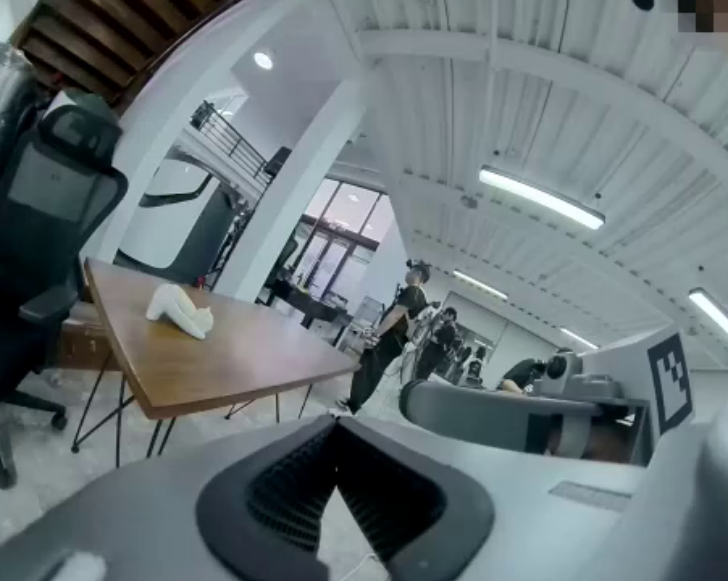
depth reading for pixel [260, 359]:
0.59 m
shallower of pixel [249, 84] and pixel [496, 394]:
pixel [496, 394]
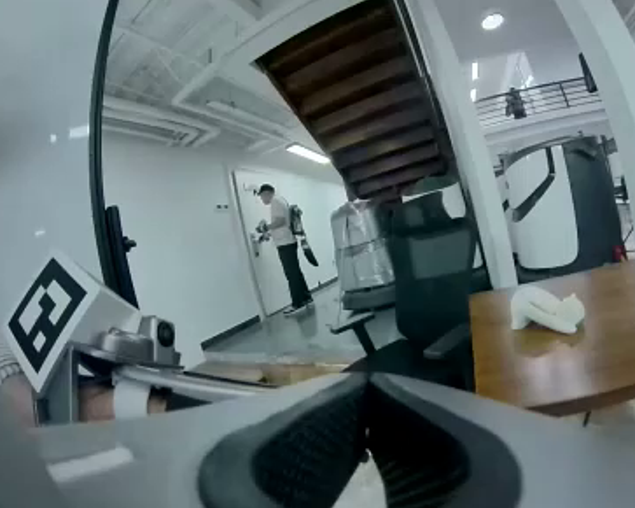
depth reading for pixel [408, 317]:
1.24 m
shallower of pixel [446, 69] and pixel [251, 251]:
pixel [446, 69]
